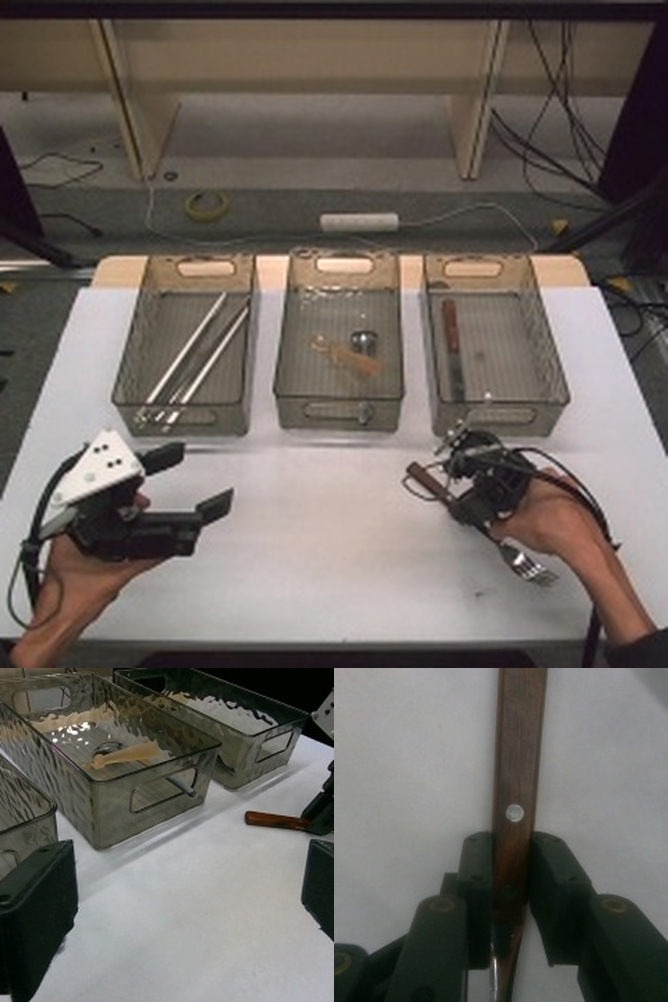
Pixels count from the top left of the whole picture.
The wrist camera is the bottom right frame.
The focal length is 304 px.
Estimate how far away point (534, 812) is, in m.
0.09
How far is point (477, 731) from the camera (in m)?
0.11
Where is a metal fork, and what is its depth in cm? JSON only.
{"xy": [517, 801], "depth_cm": 8.6}
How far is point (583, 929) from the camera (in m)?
0.07
